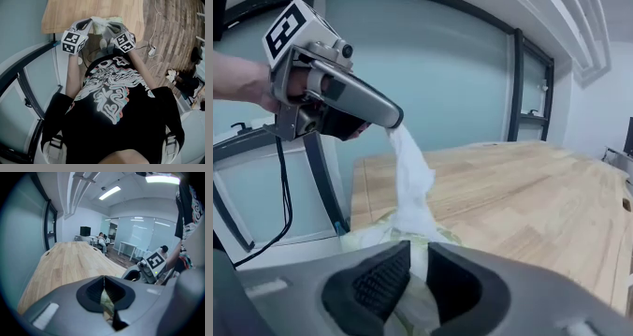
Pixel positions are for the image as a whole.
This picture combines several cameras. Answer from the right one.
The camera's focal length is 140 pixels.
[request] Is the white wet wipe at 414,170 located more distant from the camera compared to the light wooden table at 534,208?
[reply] No.
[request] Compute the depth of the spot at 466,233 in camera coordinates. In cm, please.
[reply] 20.9
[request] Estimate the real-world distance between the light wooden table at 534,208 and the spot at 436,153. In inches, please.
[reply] 17.2
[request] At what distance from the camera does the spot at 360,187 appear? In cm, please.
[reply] 34.1
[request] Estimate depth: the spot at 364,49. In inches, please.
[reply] 26.1
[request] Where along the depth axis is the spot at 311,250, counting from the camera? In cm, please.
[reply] 87.5
